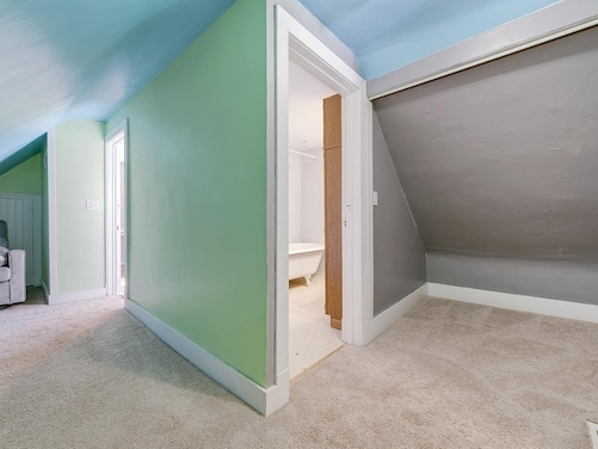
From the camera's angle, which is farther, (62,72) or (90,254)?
(90,254)

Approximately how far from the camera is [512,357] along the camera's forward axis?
1.78 meters

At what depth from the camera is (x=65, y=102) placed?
2017 mm

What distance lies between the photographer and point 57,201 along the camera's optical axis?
9.23ft

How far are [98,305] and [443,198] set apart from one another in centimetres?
365

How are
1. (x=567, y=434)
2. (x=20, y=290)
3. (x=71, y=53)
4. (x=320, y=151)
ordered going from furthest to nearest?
(x=320, y=151)
(x=20, y=290)
(x=71, y=53)
(x=567, y=434)

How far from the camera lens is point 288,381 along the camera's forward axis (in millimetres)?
1293

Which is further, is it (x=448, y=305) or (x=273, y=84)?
(x=448, y=305)

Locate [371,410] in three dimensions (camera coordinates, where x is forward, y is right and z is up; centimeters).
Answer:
(125, 35, -89)

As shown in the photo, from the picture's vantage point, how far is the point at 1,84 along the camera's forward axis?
4.17ft

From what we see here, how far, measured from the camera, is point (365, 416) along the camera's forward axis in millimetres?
1212

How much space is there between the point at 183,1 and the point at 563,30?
1827mm

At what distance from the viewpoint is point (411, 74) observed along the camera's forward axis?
1762 millimetres

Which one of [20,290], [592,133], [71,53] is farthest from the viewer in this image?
[20,290]

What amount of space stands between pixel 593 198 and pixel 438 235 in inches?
42.5

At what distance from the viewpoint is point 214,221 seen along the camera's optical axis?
5.04 ft

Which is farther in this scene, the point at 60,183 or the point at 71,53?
the point at 60,183

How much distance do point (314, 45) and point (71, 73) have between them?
147 centimetres

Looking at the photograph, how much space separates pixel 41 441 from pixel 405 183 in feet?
9.02

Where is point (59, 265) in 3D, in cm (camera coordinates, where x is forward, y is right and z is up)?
(280, -267, -46)

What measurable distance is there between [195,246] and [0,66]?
47.1 inches

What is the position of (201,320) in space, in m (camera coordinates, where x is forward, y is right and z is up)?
(1.63, -0.63, -0.61)

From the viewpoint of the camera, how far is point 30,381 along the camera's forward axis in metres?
1.40
